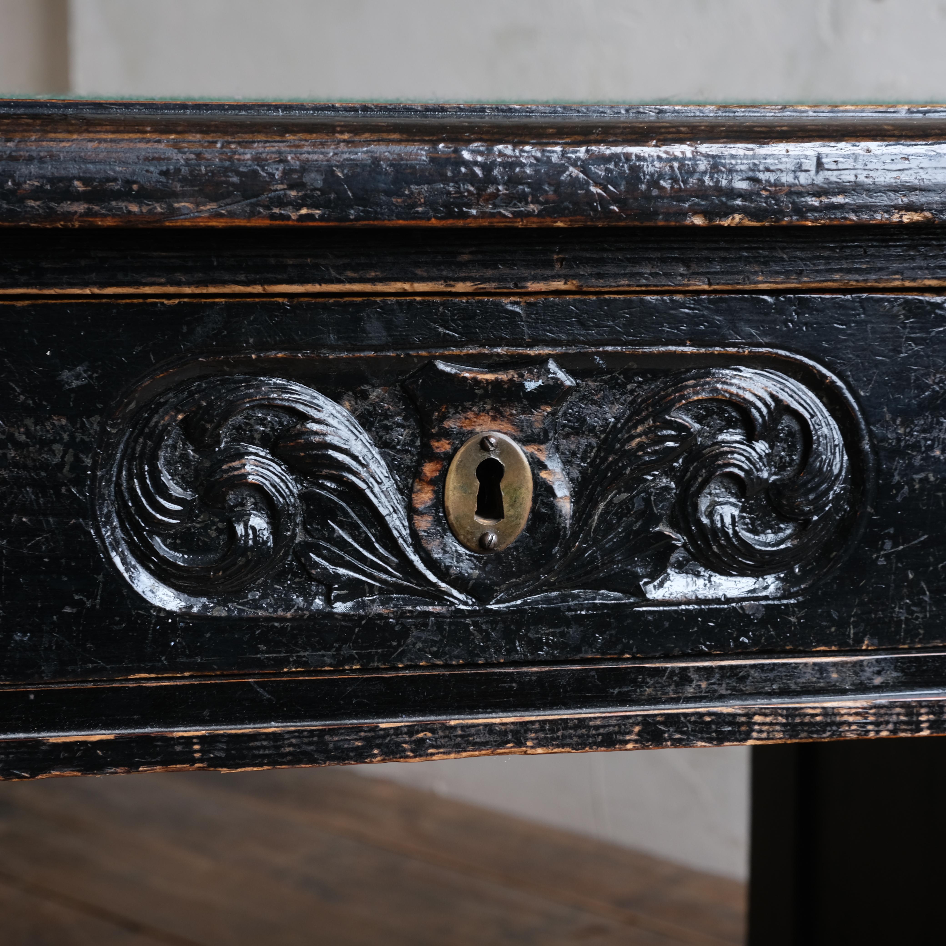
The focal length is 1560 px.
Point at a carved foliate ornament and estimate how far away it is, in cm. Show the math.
Pixel: (393, 545)
Opposite edges: (98, 505), (859, 482)
Size in pixels = √((859 - 98)² + (505 - 482)²) = 761 px
True size ≈ 22.4 cm
Distance from the camera = focal length × true size / size in pixels = 1560 × 22.4 / 761 = 45.9 cm
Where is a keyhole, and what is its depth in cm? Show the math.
Pixel: (489, 491)
Opposite edges: (489, 521), (490, 457)
Size in pixels = √((490 - 489)² + (521 - 457)²) = 64 px
True size ≈ 1.9 cm
Distance from the camera = focal length × true size / size in pixels = 1560 × 1.9 / 64 = 46.3 cm
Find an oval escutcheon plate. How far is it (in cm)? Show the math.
Pixel: (488, 493)
Opposite edges: (483, 554), (493, 430)
Size in pixels = √((493 - 483)² + (554 - 430)²) = 124 px
True size ≈ 3.7 cm
Distance from the camera = focal length × true size / size in pixels = 1560 × 3.7 / 124 = 46.5 cm
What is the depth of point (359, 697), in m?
0.464
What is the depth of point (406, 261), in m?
0.439
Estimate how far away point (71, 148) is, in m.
0.412
